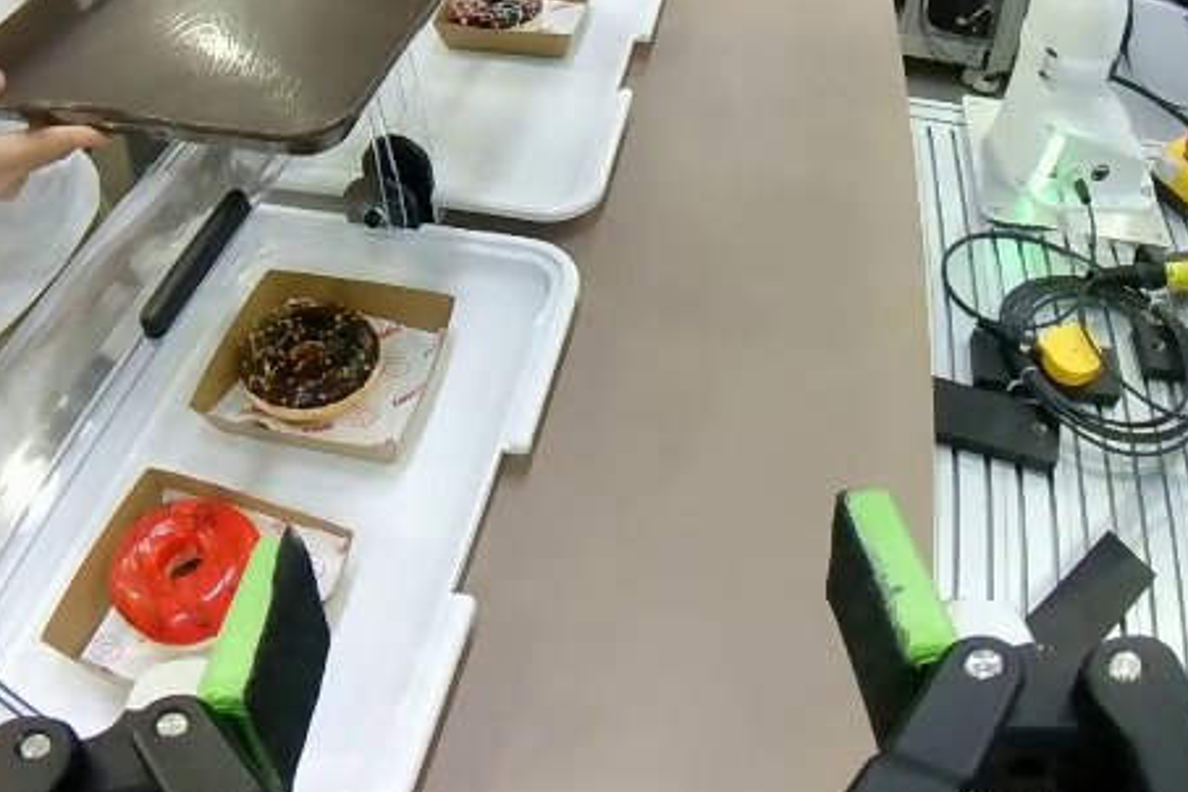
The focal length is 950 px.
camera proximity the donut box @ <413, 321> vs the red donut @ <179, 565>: The red donut.
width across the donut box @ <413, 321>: 144 millimetres.
